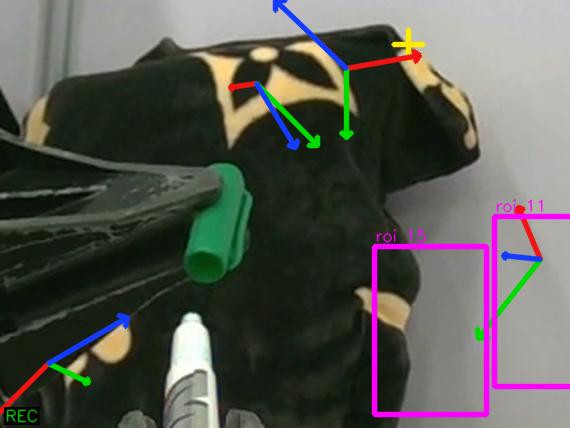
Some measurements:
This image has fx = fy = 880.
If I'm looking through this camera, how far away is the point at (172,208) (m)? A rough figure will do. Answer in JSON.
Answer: {"result_m": 0.23}
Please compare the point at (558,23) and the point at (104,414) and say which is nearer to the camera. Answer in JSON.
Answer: {"result": "point at (104,414)"}
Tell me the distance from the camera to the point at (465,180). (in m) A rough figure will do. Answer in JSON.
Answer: {"result_m": 0.75}
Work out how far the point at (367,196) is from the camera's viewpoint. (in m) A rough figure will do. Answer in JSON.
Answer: {"result_m": 0.68}
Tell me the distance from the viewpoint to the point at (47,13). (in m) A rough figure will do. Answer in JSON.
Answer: {"result_m": 0.90}
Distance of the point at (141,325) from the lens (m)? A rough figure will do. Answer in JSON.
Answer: {"result_m": 0.61}
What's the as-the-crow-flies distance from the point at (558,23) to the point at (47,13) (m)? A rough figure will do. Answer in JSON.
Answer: {"result_m": 0.49}
